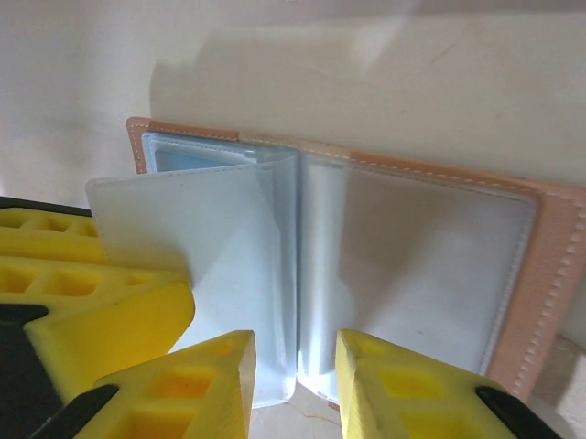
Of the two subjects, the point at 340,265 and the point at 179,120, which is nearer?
the point at 340,265

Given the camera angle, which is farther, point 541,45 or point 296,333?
point 296,333

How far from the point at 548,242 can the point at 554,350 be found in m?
0.032

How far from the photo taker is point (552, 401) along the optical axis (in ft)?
0.323

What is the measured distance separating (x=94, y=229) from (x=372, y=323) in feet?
0.314

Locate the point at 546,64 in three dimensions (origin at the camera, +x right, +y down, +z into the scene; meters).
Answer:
(0.053, -0.032, 0.074)

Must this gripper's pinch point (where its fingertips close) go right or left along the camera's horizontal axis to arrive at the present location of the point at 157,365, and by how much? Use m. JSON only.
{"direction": "left", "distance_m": 0.028}

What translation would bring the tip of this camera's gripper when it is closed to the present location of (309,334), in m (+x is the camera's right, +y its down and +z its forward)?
(0.005, 0.009, 0.040)

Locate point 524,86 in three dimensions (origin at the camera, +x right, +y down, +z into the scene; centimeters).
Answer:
(5.1, -2.9, 7.8)

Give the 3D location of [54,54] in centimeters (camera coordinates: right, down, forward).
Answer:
(-11.7, -8.1, 17.5)

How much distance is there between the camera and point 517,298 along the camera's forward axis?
0.092 m

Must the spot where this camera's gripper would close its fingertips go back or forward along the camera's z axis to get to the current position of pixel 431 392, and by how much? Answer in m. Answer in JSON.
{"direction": "back", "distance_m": 0.025}

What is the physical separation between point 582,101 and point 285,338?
0.353 feet

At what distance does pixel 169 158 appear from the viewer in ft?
0.441

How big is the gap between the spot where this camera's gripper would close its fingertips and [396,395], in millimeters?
30

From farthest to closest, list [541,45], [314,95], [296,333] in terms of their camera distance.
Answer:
1. [296,333]
2. [314,95]
3. [541,45]

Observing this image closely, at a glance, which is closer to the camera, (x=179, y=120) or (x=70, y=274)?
(x=70, y=274)

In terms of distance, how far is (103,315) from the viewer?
3.13 inches

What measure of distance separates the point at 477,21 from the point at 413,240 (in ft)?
0.180

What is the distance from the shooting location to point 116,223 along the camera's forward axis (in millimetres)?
100

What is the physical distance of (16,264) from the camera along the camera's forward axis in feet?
0.289

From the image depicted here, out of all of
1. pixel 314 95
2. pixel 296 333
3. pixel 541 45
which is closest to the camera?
pixel 541 45

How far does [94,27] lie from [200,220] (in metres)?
0.111

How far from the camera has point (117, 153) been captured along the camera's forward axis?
17.5 cm

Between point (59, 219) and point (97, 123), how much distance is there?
0.261ft

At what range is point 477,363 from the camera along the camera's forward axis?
0.333 ft

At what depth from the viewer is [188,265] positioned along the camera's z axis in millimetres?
108
